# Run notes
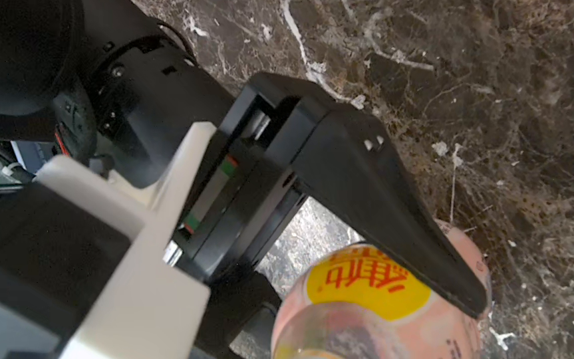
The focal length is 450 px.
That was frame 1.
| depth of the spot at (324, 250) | 323 mm |
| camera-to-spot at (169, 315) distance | 90 mm |
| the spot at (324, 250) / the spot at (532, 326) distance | 136 mm |
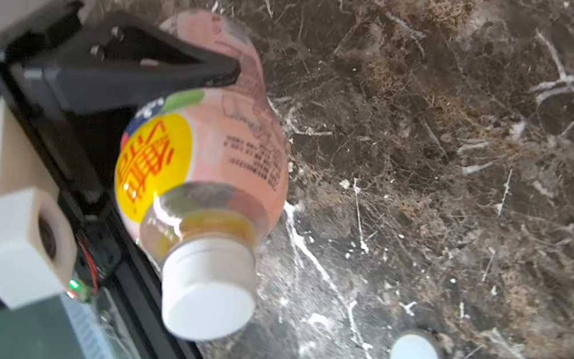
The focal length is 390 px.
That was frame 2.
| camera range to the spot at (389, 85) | 346 mm |
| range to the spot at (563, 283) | 254 mm |
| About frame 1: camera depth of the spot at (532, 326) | 264 mm |
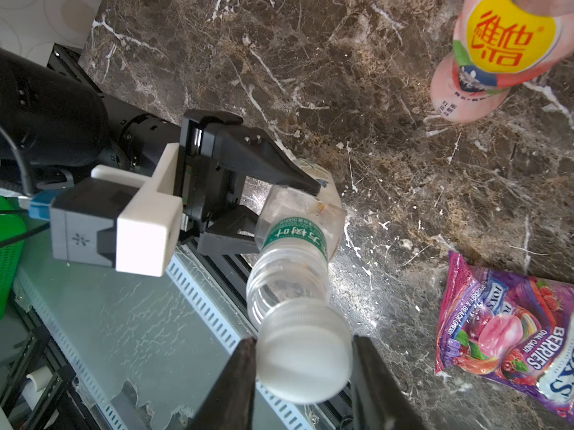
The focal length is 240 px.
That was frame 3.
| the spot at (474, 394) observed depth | 277 mm |
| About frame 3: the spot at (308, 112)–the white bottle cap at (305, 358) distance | 300 mm |
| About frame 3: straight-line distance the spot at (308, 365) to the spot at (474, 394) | 329 mm |
